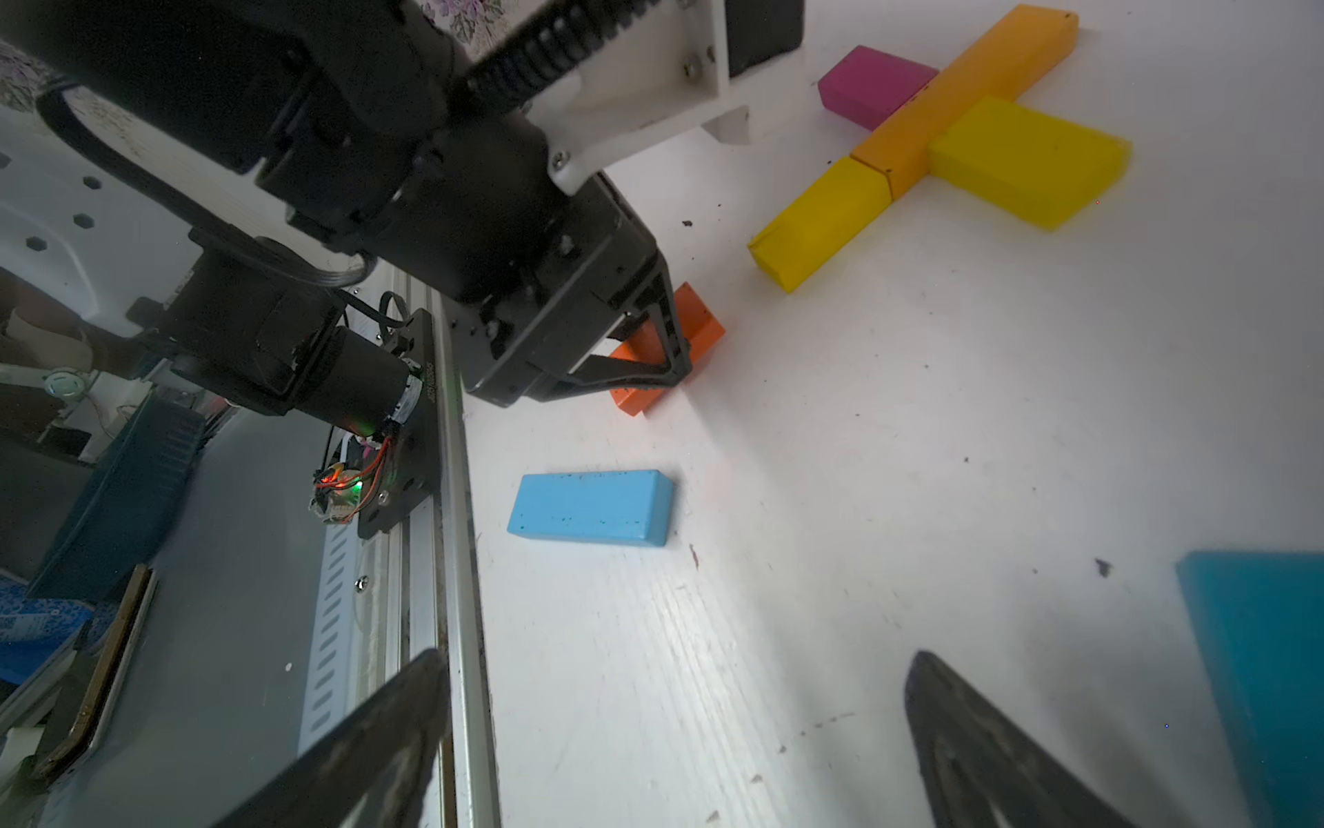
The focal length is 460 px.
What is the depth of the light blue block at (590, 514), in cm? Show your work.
Physical size ≈ 3.0 cm
Edge pixels: (589, 542), (594, 472)
Size in pixels = √((594 - 589)² + (542 - 472)²) = 70 px
Depth = focal length · physical size / size in pixels = 460 · 3.0 / 70 = 19.7 cm
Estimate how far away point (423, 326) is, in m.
0.399
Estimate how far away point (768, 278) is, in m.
0.232
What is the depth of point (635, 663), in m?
0.182
